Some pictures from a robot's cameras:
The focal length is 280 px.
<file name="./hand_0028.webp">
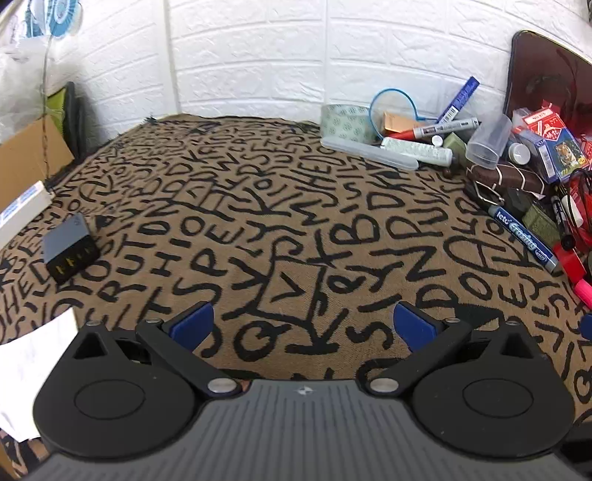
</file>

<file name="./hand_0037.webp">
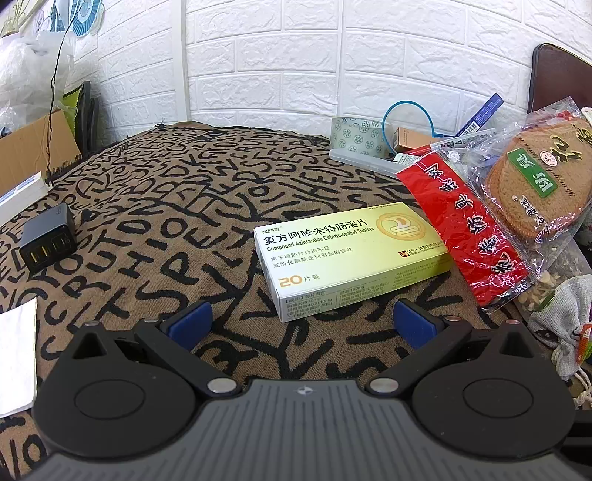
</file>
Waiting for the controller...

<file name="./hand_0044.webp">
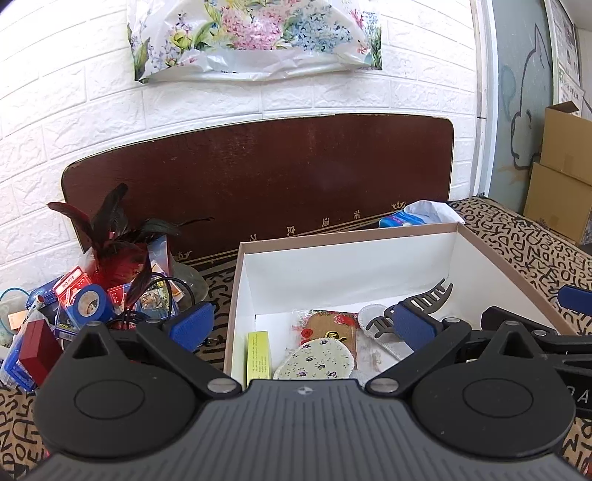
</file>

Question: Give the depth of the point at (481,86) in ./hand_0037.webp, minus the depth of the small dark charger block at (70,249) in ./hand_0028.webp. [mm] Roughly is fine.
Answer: 136 millimetres

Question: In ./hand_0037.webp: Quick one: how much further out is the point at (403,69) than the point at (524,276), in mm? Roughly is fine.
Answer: 238 millimetres

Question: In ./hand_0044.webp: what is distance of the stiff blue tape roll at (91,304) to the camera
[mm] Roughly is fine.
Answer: 256 millimetres

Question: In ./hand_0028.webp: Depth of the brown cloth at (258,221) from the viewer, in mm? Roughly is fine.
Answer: 246 millimetres

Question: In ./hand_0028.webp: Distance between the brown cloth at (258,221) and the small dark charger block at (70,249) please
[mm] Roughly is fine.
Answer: 184 millimetres

